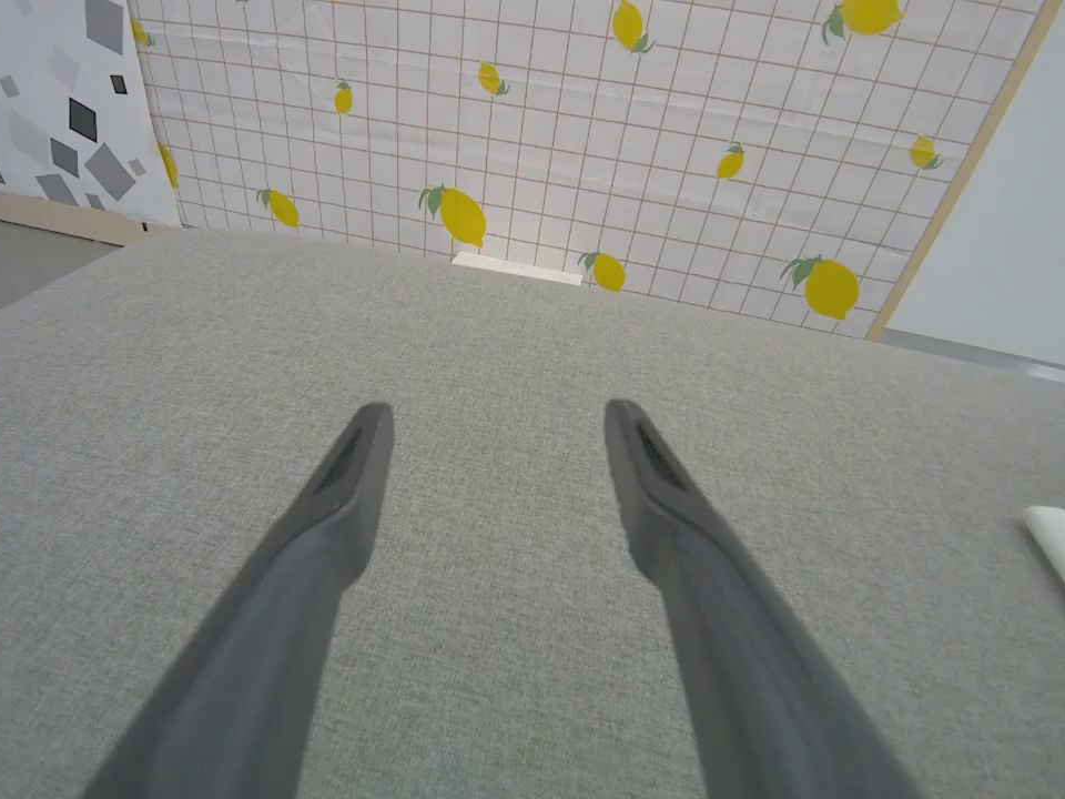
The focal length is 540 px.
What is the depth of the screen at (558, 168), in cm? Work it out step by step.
Physical span ≈ 123.4 cm
Edges: (178, 168), (956, 168)
Span in the image = 956 − 178 = 778 px
Distance = focal length × physical span / span in the image = 540 × 123.4 / 778 = 85.7 cm
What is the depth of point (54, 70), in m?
0.924
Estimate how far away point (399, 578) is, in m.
0.193
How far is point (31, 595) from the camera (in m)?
0.180
